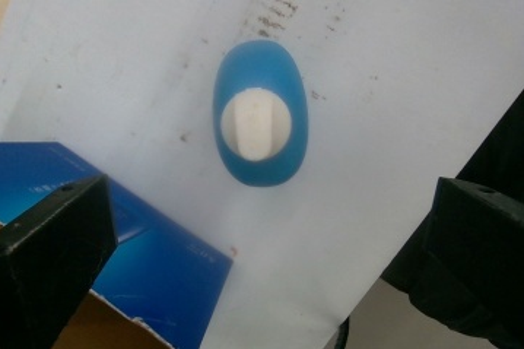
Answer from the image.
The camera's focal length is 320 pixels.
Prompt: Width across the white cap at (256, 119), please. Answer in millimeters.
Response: 32 millimeters

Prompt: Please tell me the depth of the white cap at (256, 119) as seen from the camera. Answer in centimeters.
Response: 13.9 centimeters

